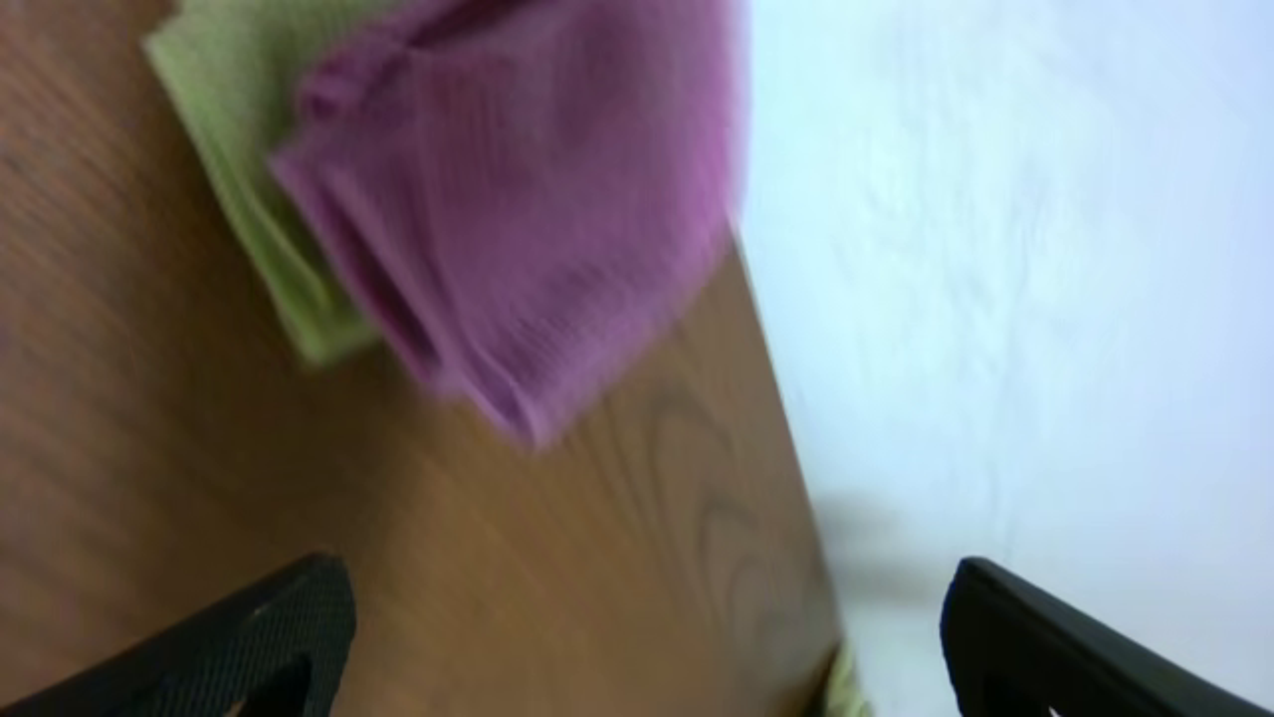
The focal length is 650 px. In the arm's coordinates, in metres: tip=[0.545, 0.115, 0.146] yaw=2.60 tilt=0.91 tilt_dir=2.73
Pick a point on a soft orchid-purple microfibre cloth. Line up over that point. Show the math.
Soft orchid-purple microfibre cloth: pixel (506, 168)
Going straight down, the gripper lands at: (201, 346)
Gap right in the image ~ 0.065 m
Gap up in the image ~ 0.052 m
Image right, in the arm's axes = (cos(yaw), sin(yaw)) = (cos(2.60), sin(2.60)) = (-0.857, 0.516)
Image up, in the arm's axes = (-sin(yaw), cos(yaw)) = (-0.516, -0.857)
Move = gap right * image right + gap up * image up = 0.065 * (-0.857, 0.516) + 0.052 * (-0.516, -0.857) = (-0.083, -0.011) m
Goal = tip + move = (0.545, 0.115) + (-0.083, -0.011) = (0.462, 0.104) m
Length of the move = sqrt((-0.083)**2 + (-0.011)**2) = 0.084 m
Lined up before the move (within 0.02 m)? 0.084 >= 0.02, so no
